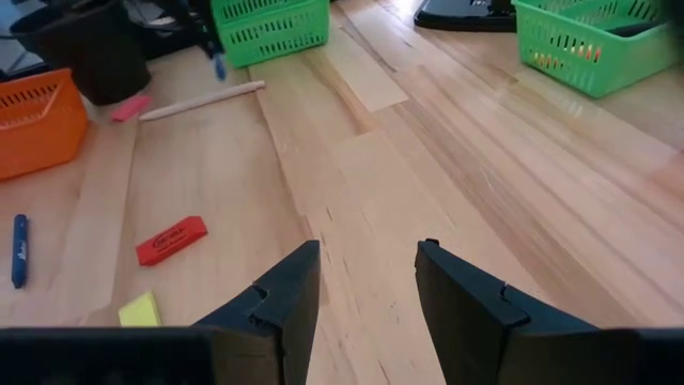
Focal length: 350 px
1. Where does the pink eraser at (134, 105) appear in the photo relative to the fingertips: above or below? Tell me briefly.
In the photo, the pink eraser at (134, 105) is above the fingertips.
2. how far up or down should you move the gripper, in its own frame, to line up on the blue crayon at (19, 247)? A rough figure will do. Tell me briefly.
It's 8cm down.
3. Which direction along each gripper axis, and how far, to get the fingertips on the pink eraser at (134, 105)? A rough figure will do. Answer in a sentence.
Seen from the gripper's frame, the fingertips reach the pink eraser at (134, 105) by moving 26cm to the left, 1cm up and 33cm forward.
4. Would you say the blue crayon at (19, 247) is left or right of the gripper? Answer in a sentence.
The lateral correction needed for the blue crayon at (19, 247) is to the left.
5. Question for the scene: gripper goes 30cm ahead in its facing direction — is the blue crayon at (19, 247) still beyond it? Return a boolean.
false
